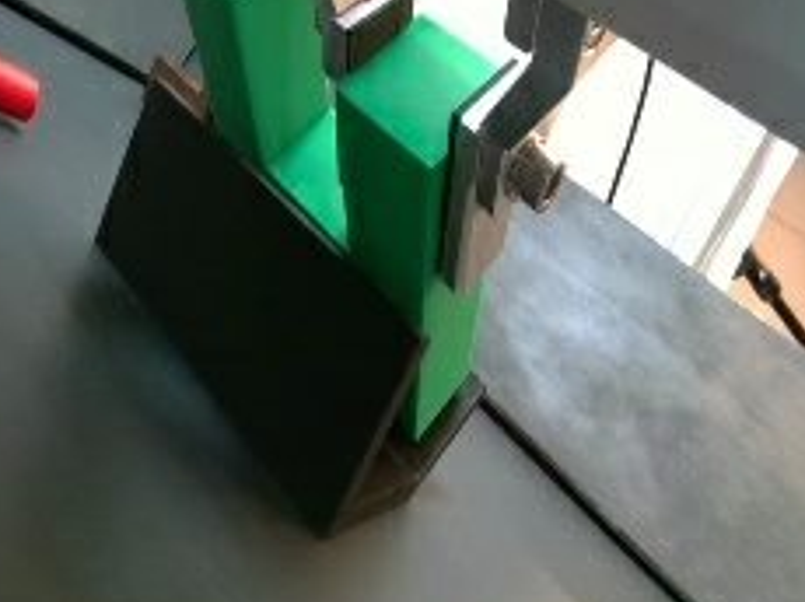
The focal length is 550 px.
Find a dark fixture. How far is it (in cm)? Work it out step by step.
Location: (260, 341)
Endpoints: (200, 372), (327, 242)
Size in pixels = √((327 − 200)² + (372 − 242)²) = 182 px
Real size ≈ 5.2 cm
Depth = focal length × real size / size in pixels = 550 × 5.2 / 182 = 15.7 cm
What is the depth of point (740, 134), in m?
0.495
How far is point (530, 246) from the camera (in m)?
0.433
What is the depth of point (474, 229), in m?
0.124
